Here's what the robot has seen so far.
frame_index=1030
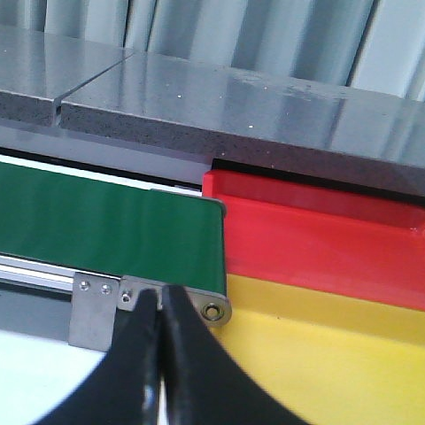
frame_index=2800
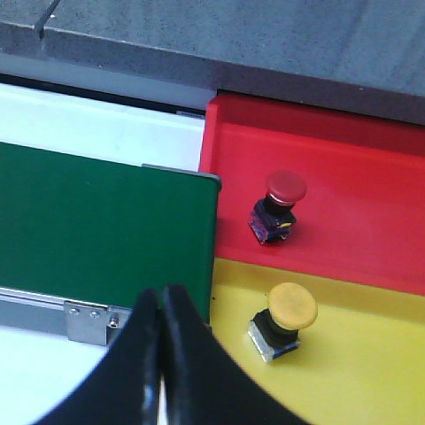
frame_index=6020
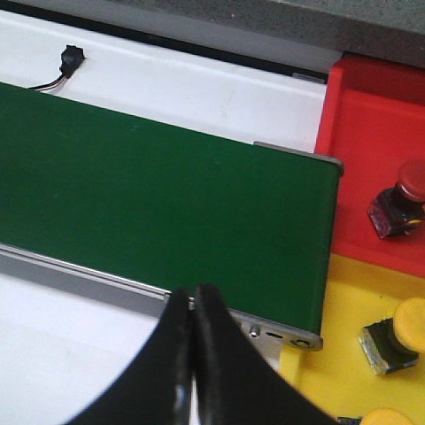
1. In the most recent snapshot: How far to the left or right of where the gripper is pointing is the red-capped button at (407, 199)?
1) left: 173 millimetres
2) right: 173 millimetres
2
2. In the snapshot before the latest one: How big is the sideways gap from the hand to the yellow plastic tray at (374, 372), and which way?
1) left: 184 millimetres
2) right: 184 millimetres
2
